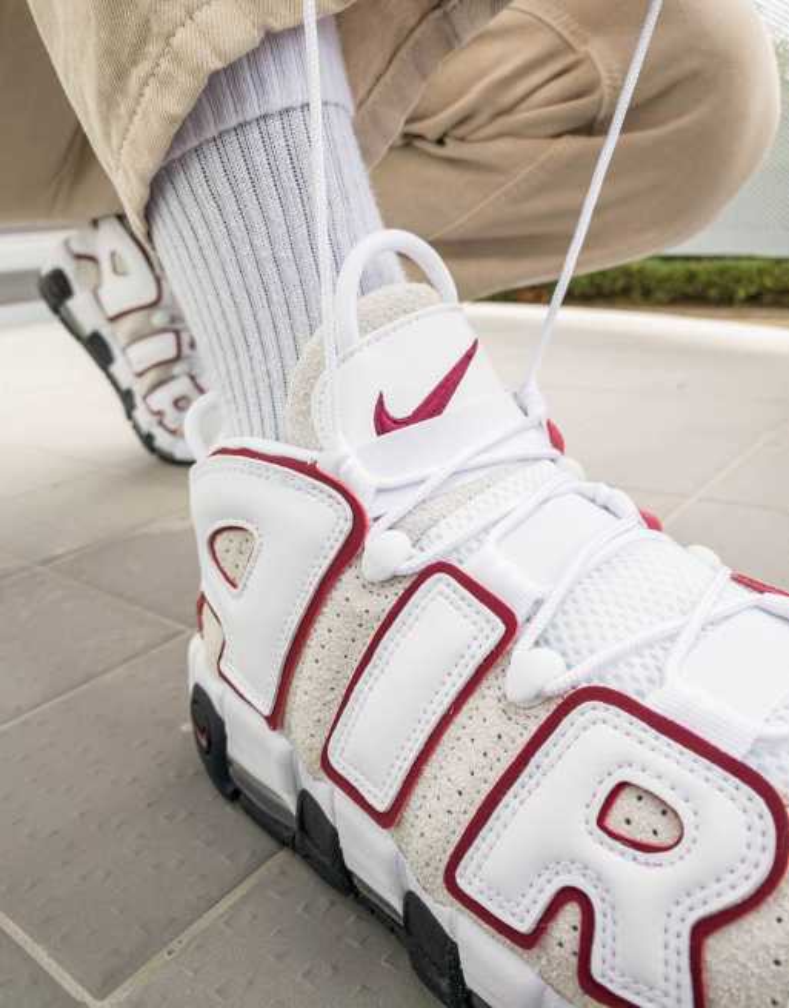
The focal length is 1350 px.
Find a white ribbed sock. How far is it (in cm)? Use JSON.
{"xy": [259, 220], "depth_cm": 62.3}
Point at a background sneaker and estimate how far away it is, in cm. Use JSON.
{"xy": [128, 328], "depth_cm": 116.0}
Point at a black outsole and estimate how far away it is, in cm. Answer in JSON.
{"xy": [97, 353], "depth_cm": 118.3}
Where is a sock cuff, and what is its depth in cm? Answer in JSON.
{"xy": [265, 86], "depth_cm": 60.3}
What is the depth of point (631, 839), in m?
0.547
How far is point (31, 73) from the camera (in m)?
0.812
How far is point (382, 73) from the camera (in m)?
0.684
